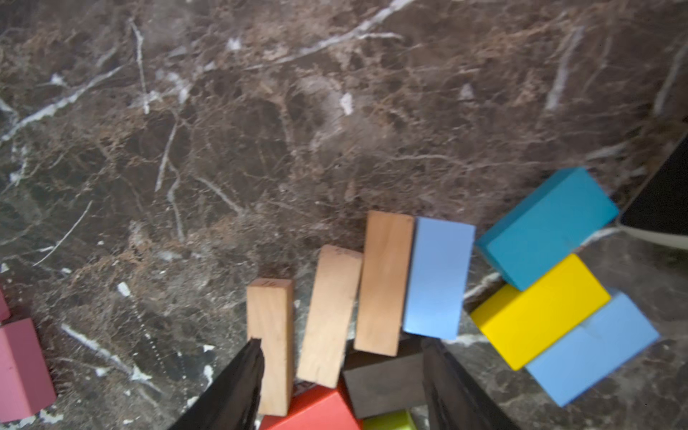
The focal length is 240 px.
Coming at the light-blue block at column 443, row 240 from the side opposite the wood block at column 338, row 273: is that the left or right in the camera image?
right
Which way should I push the wood block at column 338, row 273 to get it farther from the light-blue block at column 443, row 240: left or right, from the camera's view?
left
